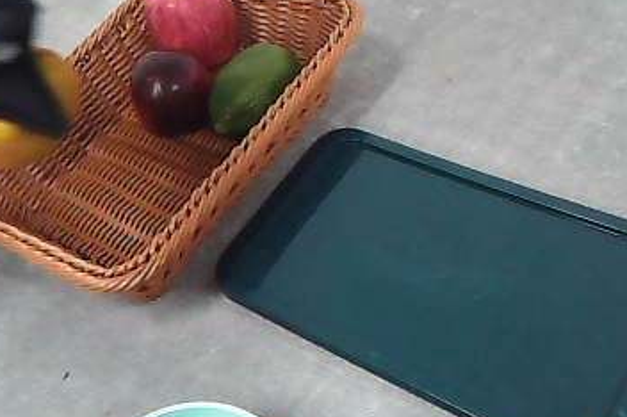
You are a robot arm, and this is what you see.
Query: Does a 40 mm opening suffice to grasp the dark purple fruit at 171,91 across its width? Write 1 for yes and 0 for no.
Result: 0
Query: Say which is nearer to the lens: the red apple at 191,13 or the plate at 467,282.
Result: The plate
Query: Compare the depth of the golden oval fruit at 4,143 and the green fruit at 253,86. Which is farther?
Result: The green fruit
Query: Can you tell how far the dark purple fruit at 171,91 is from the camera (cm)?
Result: ~56.6 cm
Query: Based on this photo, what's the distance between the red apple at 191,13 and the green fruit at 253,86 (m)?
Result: ~0.087 m
